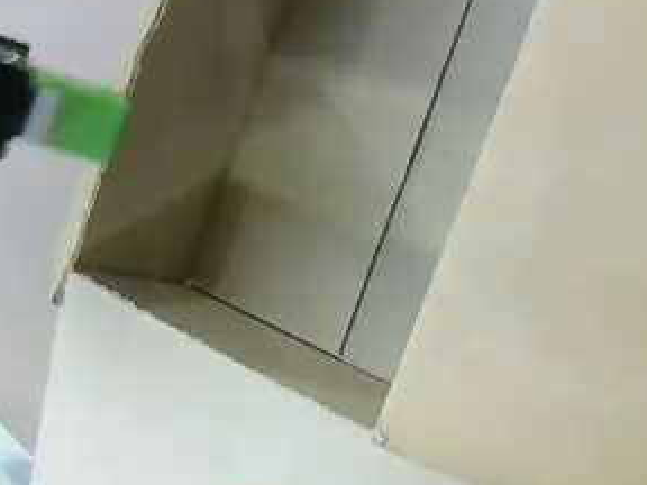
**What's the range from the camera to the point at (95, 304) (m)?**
About 0.414 m.

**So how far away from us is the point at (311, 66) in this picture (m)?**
Roughly 0.475 m.

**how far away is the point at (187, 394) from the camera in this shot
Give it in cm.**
Estimated at 36.9 cm.

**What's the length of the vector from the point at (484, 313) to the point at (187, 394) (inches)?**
They're about 6.8 in apart.

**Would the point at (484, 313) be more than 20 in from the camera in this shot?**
No.

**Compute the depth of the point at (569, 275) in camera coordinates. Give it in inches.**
I'd say 9.5 in.

